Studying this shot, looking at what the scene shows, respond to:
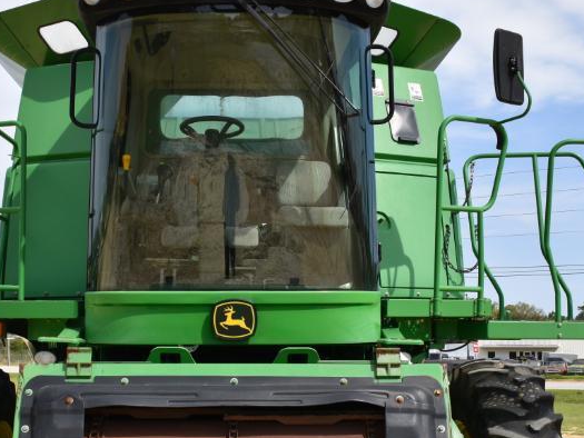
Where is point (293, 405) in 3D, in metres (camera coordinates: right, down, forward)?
(0.00, 0.79, 4.08)

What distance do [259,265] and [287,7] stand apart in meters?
1.26

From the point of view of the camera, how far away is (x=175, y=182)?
480 centimetres

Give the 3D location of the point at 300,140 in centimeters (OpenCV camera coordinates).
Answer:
(4, -39, 484)

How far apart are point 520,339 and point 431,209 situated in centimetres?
119

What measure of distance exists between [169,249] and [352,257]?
90 centimetres

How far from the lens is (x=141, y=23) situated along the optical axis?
484 centimetres

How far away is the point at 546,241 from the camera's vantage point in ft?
17.6

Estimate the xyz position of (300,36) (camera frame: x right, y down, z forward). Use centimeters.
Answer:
(4, -89, 481)

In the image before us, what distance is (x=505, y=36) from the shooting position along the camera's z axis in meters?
5.14

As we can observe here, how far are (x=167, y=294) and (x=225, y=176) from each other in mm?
676

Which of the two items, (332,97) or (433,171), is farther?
(433,171)

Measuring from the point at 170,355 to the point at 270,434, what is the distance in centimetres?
76

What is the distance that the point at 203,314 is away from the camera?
4535 mm

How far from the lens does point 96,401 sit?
4.04 m

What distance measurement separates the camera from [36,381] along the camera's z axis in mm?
4121

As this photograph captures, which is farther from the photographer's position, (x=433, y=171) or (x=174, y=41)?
(x=433, y=171)

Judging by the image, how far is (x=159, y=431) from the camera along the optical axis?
4128mm

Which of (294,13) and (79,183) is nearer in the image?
(294,13)

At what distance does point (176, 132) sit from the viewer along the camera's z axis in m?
4.86

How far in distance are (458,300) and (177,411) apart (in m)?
1.72
